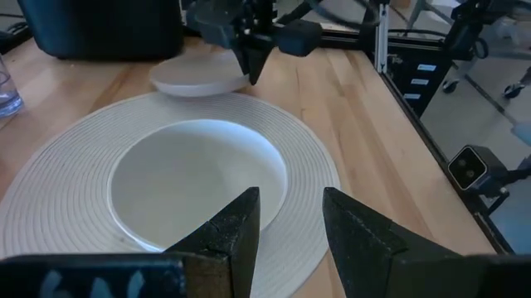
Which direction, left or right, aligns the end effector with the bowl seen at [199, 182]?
left
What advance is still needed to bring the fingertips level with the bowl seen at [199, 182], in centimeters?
16.6 centimeters
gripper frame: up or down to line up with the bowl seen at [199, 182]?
down
